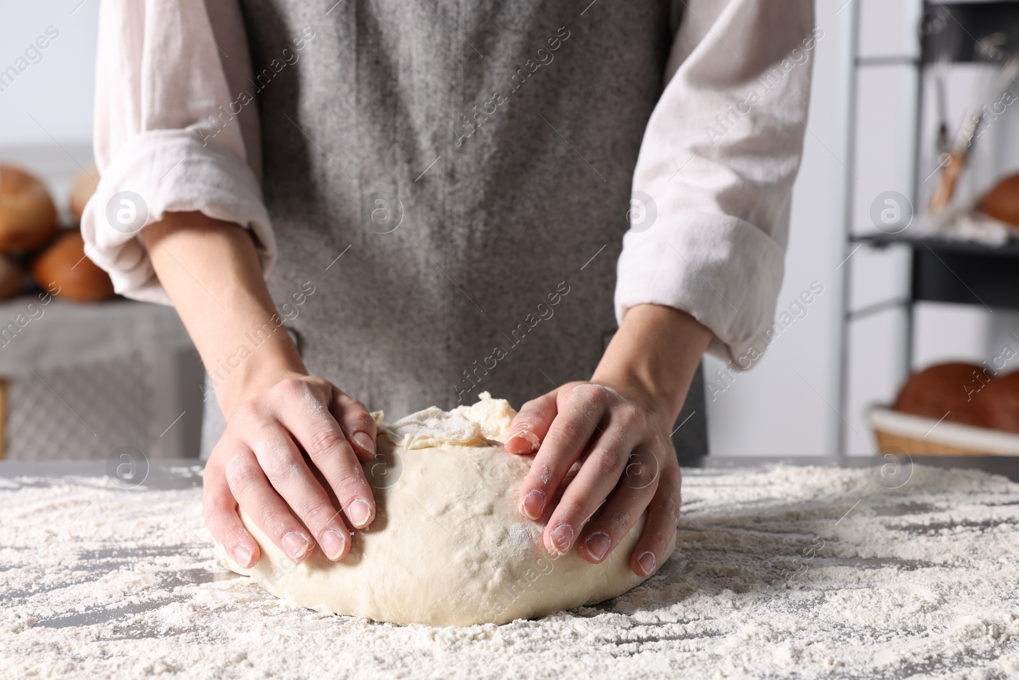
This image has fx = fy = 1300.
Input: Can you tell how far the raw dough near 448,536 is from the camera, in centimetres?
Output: 73.0 centimetres
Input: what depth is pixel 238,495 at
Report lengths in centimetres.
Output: 73.5 centimetres
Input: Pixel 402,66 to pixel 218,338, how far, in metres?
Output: 0.250 metres
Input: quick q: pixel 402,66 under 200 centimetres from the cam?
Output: yes
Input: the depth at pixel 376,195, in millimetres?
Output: 969 millimetres
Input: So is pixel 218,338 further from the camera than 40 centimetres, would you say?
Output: yes
